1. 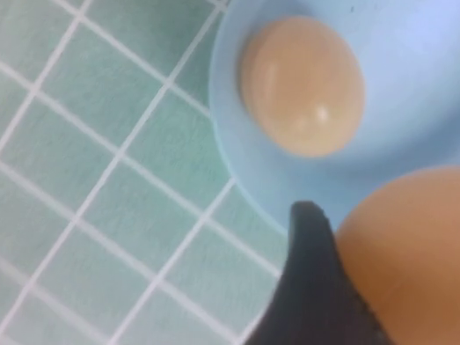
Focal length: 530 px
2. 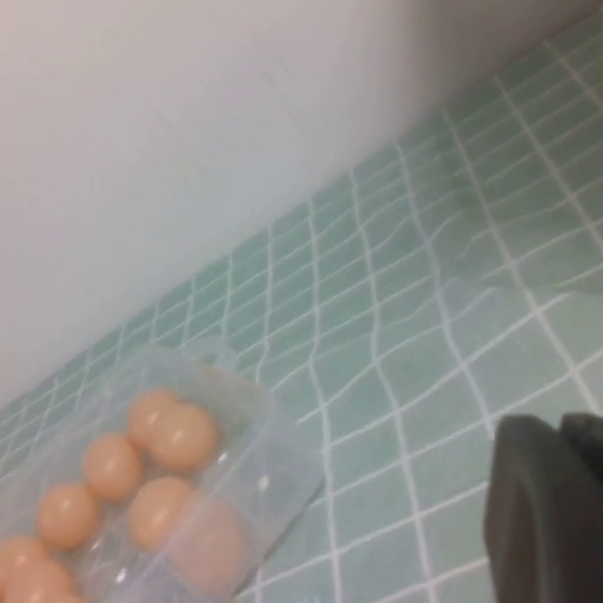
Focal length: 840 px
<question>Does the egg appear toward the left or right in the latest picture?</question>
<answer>left</answer>
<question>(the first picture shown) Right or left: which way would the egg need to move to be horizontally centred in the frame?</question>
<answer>left</answer>
